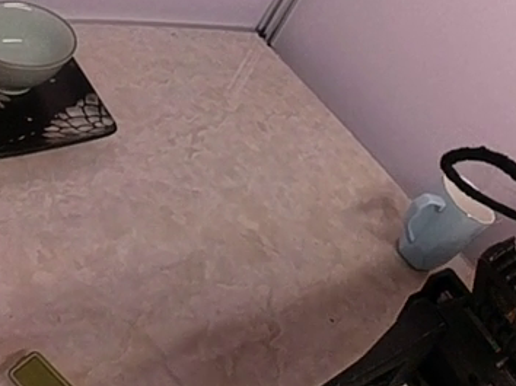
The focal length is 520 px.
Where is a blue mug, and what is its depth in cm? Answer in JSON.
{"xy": [443, 223], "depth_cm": 57.9}
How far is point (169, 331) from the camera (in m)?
0.396
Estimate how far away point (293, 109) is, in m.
0.763
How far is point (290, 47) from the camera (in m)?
0.960
